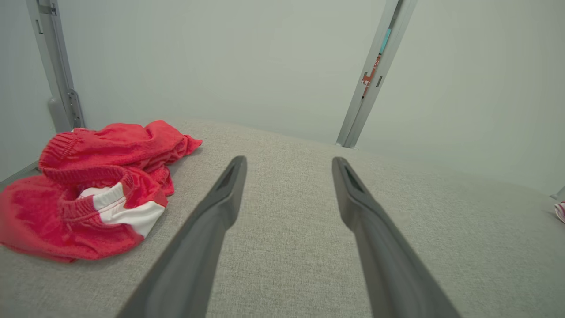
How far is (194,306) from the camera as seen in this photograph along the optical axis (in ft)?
0.189

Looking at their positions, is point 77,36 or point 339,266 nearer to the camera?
point 339,266

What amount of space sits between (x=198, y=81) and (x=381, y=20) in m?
0.585

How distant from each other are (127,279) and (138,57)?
73.5 centimetres

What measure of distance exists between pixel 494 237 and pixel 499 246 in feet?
0.054

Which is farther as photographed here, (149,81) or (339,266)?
(149,81)

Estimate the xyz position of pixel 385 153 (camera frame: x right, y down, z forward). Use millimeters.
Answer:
(382, 3, 798)

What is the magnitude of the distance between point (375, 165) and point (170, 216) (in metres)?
0.360

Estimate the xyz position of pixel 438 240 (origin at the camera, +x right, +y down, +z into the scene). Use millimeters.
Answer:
(203, 114, 275)

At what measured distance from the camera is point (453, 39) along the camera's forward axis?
610mm

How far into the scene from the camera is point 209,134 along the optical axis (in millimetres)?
405

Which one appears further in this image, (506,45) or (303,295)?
(506,45)

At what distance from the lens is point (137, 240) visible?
19.2 cm

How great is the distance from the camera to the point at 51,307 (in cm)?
14.8

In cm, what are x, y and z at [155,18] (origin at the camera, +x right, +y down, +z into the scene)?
(-37.9, -40.0, 62.3)

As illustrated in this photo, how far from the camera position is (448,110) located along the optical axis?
2.319 ft

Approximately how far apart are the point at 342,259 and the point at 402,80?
2.123ft

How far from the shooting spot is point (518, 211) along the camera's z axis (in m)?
0.386

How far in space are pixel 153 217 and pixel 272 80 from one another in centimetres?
58.2

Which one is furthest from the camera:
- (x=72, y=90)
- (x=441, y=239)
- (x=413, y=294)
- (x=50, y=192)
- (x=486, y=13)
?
(x=72, y=90)

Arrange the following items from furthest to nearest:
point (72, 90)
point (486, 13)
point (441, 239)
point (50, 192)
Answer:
point (72, 90)
point (486, 13)
point (441, 239)
point (50, 192)

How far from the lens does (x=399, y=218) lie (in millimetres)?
295

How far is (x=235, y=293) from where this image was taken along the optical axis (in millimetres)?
183
